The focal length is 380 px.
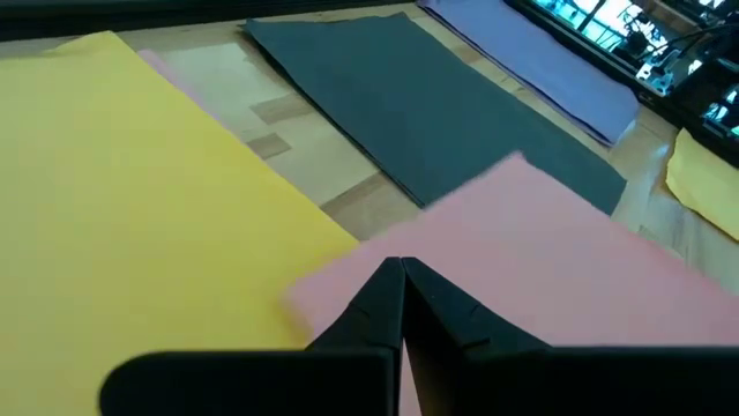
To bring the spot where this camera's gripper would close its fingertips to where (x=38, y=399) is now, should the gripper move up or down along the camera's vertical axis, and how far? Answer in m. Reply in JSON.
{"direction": "down", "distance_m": 0.041}

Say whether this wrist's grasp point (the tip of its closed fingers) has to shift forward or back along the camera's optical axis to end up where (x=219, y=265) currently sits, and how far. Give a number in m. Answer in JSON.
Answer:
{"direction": "forward", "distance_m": 0.058}

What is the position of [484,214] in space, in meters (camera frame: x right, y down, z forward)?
(0.076, 0.002, 0.255)

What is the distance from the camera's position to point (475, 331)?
2.56 inches

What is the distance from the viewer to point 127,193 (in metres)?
0.174

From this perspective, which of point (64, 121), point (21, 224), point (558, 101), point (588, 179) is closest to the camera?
point (21, 224)

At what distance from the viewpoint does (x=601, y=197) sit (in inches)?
12.93

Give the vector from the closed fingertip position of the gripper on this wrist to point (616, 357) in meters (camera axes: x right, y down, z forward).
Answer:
(0.013, -0.005, -0.074)

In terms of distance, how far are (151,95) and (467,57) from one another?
337 millimetres

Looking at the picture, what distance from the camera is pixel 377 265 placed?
19.6 centimetres

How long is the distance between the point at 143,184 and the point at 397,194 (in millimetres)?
141

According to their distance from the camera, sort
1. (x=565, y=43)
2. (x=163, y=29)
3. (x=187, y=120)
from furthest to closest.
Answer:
(x=565, y=43) > (x=163, y=29) > (x=187, y=120)

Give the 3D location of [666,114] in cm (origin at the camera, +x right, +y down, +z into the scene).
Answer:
(43.5, -14.3, 54.6)

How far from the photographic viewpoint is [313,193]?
0.218m

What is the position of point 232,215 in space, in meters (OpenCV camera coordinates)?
(-0.069, 0.002, 0.186)

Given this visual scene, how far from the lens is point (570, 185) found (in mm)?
322

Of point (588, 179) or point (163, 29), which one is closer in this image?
point (163, 29)

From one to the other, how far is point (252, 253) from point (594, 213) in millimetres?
270

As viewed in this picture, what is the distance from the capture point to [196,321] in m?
0.149

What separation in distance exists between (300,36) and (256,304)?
0.247 m

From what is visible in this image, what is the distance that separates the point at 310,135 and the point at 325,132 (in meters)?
0.013

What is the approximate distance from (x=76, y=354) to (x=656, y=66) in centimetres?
80.5

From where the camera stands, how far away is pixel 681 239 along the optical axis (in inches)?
13.26

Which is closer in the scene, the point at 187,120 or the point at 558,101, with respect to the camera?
the point at 187,120

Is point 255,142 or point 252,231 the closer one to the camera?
point 252,231

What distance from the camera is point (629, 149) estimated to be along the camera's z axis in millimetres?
425

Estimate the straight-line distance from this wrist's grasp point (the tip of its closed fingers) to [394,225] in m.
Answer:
0.114
